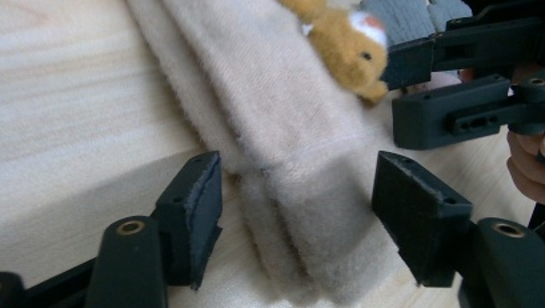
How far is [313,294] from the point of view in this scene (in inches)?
4.51

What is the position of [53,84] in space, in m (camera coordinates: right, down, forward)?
(-0.073, -0.023, 0.096)

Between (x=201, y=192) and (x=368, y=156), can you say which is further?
(x=368, y=156)

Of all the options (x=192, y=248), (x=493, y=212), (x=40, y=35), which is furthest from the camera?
(x=493, y=212)

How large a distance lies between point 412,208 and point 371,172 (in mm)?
46

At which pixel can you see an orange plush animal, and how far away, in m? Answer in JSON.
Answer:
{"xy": [345, 54], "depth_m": 0.112}

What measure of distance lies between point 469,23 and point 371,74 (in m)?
0.085

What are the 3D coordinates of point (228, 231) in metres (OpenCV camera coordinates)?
(-0.017, 0.030, 0.110)

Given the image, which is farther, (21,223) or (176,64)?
(176,64)

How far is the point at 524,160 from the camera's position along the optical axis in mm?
165

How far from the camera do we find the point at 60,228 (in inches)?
3.30

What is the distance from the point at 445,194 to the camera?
7.0 cm

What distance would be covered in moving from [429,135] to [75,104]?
0.129m

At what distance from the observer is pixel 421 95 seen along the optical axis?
0.111 m

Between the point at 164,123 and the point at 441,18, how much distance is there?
1.039 feet

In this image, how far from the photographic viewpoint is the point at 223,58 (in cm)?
10.1

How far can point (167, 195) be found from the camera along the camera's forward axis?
0.067m

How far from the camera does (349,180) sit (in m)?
0.107
